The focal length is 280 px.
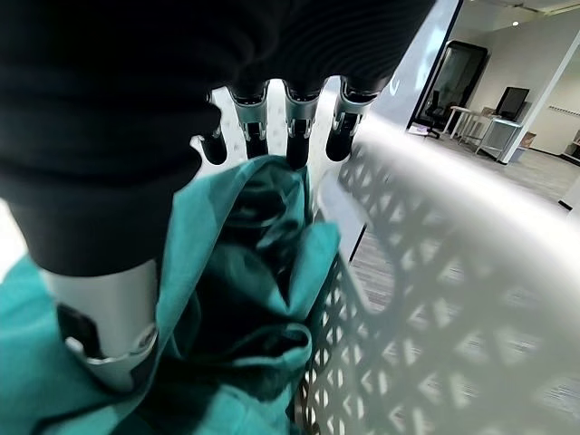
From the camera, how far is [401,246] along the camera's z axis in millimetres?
103

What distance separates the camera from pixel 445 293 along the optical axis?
86 millimetres

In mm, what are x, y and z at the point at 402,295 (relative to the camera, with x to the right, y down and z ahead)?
(45, 23, 101)

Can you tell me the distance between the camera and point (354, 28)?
0.06m

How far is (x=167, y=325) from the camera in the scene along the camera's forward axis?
101 mm

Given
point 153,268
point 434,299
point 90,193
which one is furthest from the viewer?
point 434,299

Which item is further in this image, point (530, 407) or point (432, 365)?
point (432, 365)

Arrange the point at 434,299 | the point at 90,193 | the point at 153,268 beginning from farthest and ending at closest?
the point at 434,299 > the point at 153,268 > the point at 90,193

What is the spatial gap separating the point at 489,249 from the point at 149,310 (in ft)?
0.29

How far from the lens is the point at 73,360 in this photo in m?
0.07

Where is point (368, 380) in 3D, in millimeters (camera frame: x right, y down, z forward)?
(37, 60, 115)

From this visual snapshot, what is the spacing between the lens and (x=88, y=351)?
0.224 ft

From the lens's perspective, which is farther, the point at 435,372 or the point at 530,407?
the point at 435,372

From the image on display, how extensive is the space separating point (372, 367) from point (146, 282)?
92mm

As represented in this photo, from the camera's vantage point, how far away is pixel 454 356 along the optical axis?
8.2 cm

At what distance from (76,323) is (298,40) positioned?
3.20 inches

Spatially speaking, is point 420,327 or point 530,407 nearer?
point 530,407

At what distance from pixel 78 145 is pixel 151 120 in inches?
0.44

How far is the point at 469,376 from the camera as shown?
0.08 metres

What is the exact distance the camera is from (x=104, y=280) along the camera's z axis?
0.06 meters

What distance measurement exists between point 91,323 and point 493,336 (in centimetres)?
9.8

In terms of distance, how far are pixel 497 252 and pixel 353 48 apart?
64mm

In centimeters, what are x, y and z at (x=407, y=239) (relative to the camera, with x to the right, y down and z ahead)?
(4.7, 0.3, 10.1)
